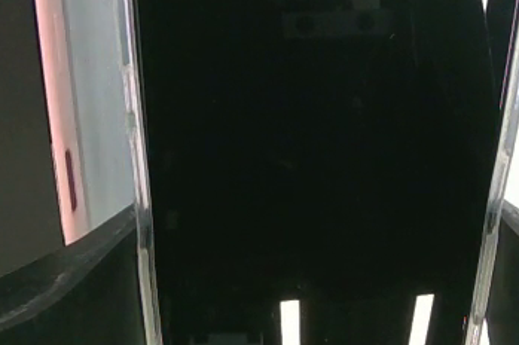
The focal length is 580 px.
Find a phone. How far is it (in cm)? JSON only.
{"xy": [326, 45], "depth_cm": 10.4}
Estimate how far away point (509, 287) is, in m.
0.128
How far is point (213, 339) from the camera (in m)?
0.120
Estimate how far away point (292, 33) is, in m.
0.103
